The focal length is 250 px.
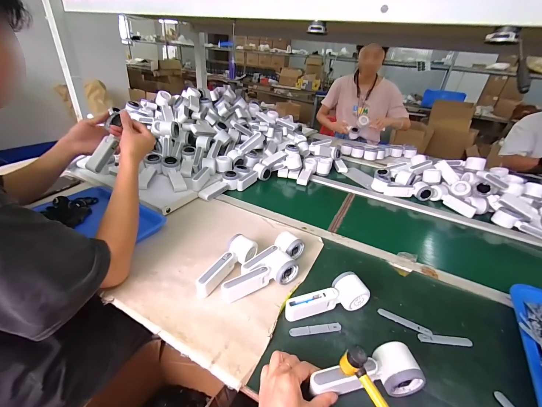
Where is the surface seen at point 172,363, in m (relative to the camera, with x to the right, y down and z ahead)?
(-0.322, 0.524, 0.826)

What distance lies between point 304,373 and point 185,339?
20.6cm

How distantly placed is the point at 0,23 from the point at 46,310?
0.473 m

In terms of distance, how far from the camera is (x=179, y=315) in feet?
1.544

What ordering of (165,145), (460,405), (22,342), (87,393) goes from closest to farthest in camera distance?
(460,405) < (22,342) < (87,393) < (165,145)

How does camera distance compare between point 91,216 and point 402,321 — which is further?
point 91,216

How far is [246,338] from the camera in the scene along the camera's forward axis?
1.443ft

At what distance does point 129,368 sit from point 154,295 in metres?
0.387

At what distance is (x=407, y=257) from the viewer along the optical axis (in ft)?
2.165

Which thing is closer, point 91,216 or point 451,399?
point 451,399

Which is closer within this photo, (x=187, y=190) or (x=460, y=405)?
(x=460, y=405)

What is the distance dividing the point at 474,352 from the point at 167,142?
1.017m

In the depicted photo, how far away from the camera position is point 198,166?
35.21 inches

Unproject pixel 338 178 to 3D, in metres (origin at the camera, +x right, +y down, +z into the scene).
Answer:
(0.299, -0.108, 1.117)

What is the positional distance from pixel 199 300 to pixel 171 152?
24.95 inches

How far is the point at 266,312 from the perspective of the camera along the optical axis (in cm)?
48.8

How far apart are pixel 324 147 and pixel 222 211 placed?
0.578m

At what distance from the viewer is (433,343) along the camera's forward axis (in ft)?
1.504

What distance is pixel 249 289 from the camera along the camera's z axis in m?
0.505

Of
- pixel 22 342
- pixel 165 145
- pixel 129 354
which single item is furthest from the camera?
pixel 165 145

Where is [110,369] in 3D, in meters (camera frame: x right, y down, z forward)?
(-0.375, 0.387, 0.589)

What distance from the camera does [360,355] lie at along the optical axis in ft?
1.055

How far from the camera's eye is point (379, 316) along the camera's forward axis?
19.68 inches
